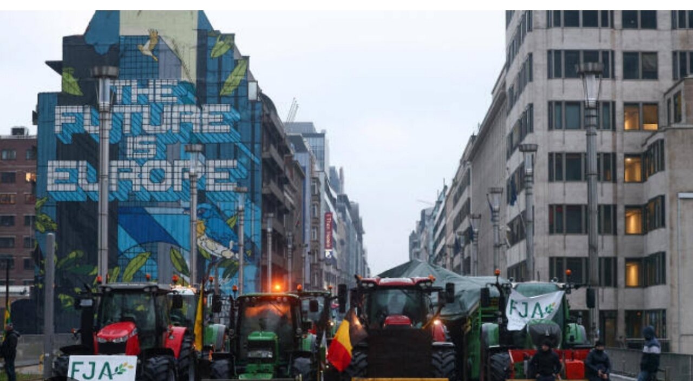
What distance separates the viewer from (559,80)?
7906 centimetres

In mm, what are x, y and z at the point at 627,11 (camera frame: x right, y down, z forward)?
(18051, -11558, 79500)

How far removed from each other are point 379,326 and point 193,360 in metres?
4.89

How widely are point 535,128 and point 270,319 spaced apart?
179ft

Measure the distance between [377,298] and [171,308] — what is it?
447cm

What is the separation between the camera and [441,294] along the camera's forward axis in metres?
25.5

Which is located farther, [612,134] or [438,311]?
[612,134]

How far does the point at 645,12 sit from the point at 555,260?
17151 mm

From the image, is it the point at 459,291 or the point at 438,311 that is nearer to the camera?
the point at 438,311

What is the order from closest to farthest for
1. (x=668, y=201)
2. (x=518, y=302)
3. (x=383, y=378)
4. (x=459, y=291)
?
(x=383, y=378)
(x=518, y=302)
(x=459, y=291)
(x=668, y=201)

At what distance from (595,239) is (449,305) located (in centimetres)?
473

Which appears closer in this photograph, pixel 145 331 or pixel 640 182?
pixel 145 331

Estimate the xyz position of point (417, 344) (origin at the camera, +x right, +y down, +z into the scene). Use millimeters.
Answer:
(1288, 2812, 22531)

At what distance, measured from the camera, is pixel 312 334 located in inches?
1183

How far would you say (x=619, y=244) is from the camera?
77.9 meters

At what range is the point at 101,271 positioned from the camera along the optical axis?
1384 inches

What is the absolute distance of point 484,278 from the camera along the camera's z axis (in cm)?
3609

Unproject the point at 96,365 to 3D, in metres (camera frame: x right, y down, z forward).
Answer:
(-4.70, 3.28, 23.20)

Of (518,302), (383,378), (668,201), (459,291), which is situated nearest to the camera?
(383,378)

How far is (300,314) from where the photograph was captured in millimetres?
27547

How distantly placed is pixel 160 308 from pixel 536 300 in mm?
8083

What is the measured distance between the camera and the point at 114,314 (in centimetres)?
2589

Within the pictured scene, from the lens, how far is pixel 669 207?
7169 centimetres
